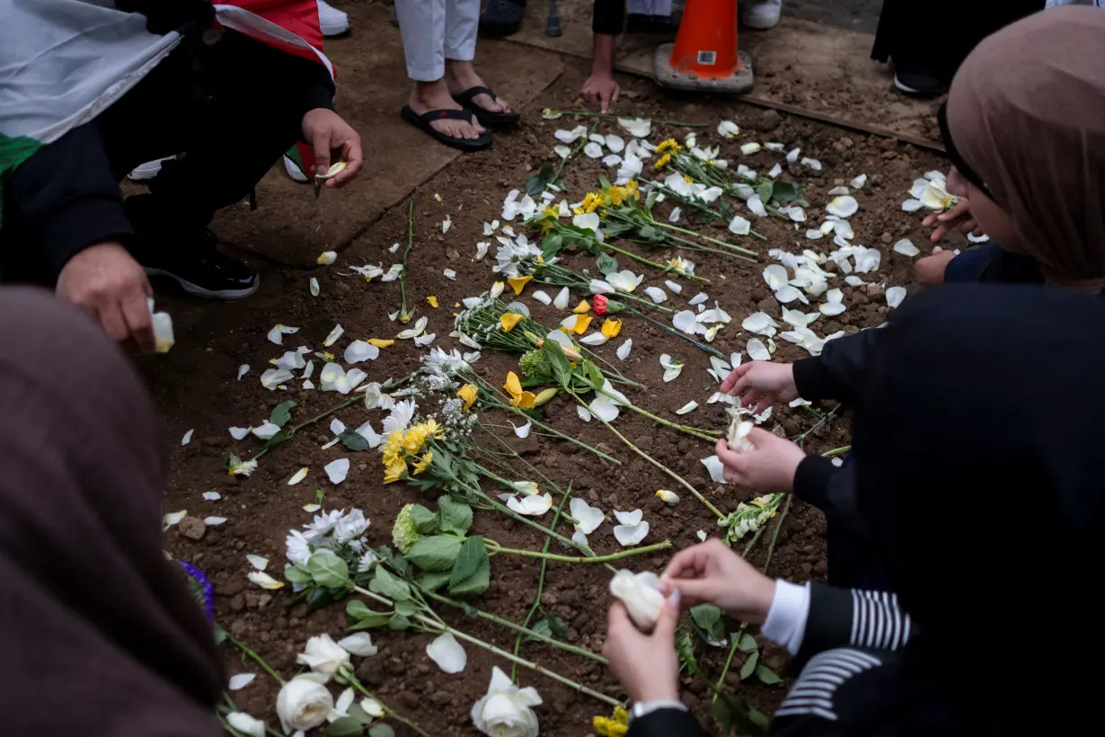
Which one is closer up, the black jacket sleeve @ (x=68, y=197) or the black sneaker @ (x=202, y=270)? the black jacket sleeve
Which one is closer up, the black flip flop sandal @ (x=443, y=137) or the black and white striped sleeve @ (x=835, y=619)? the black and white striped sleeve
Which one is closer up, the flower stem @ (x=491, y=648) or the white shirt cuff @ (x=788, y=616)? the white shirt cuff
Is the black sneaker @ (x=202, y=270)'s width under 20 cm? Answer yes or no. yes
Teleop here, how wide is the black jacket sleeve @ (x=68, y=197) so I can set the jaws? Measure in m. approximately 0.138 m
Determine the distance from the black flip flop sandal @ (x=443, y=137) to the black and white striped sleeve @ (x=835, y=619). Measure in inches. approximately 56.3 in
